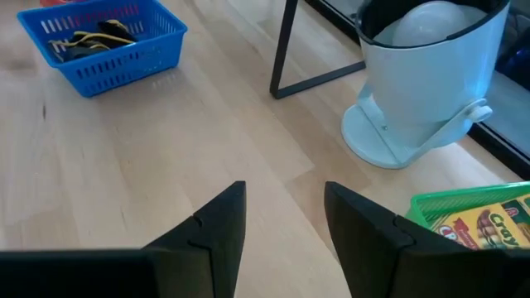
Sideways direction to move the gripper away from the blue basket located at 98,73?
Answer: right
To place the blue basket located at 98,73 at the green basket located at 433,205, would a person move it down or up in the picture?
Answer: down
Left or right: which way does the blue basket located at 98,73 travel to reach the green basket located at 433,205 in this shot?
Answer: right
